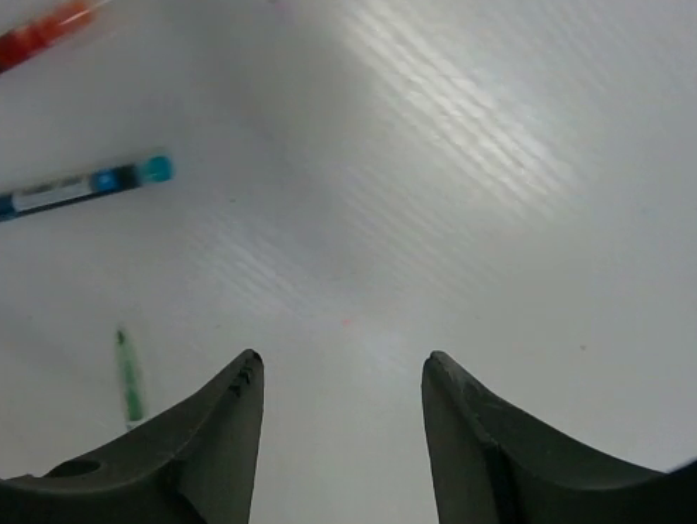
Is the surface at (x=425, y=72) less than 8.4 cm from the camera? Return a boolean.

false

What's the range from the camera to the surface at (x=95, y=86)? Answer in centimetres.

It's 20.0 cm away.

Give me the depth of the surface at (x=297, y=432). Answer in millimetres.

Estimated at 272 mm.

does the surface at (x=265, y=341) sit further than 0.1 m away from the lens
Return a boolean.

true

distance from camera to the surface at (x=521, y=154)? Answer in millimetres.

Maybe 221 mm.

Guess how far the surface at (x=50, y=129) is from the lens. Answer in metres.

Somewhere near 0.205 m.

